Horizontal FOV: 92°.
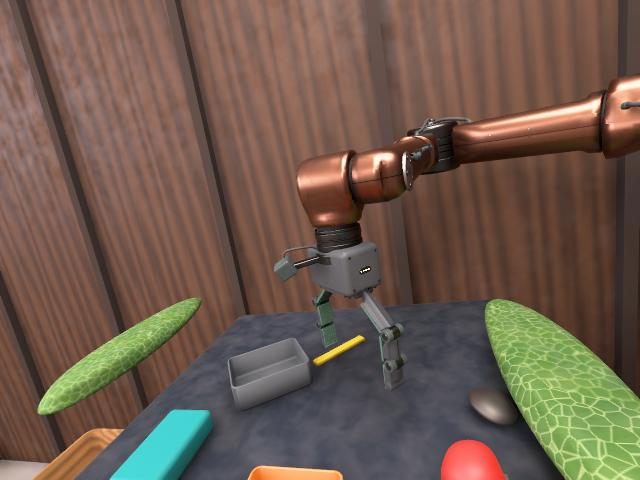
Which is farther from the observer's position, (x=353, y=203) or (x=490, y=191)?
(x=490, y=191)

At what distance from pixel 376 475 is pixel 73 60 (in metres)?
1.345

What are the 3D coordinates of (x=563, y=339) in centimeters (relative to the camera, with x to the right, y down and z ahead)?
(33.2, 13.6, 42.0)

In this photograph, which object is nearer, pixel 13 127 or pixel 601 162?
pixel 601 162

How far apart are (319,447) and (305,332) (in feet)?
1.052

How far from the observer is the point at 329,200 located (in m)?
0.381

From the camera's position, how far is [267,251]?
977 millimetres

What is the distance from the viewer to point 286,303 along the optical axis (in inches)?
39.47

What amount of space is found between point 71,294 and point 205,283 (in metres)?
0.594

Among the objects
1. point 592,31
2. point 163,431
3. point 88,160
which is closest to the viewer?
point 163,431

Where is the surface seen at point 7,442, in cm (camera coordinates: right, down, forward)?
(-151.7, 98.3, 149.7)

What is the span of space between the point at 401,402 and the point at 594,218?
0.707 m

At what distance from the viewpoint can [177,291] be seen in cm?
108.5

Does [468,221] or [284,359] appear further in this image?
[468,221]

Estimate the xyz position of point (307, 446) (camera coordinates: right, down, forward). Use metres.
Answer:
(-0.016, 0.269, 0.402)

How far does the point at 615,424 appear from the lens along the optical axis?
28.5 cm

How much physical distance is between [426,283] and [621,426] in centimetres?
61.1

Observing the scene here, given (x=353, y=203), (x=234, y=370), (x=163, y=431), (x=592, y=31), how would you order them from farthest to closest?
(x=592, y=31) → (x=234, y=370) → (x=163, y=431) → (x=353, y=203)

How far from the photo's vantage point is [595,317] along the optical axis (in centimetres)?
81.4

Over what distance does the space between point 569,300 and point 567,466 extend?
70.1 cm

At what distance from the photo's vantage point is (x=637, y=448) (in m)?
0.260

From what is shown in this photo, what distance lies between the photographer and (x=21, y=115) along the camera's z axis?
1066 millimetres

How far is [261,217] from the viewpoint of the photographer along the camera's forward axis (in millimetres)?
956
